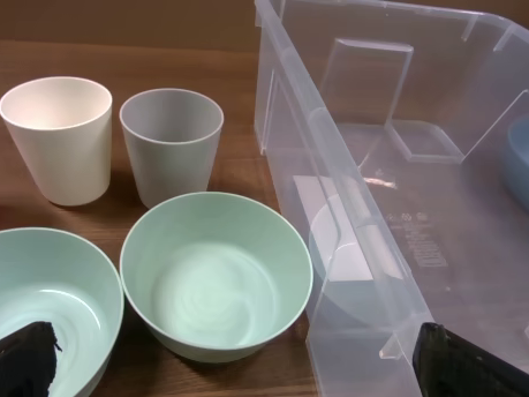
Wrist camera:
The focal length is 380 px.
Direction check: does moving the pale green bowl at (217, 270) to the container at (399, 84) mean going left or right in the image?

Right.

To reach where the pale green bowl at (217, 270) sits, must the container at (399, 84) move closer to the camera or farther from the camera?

Closer.

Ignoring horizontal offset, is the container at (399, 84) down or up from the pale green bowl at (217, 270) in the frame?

Up.

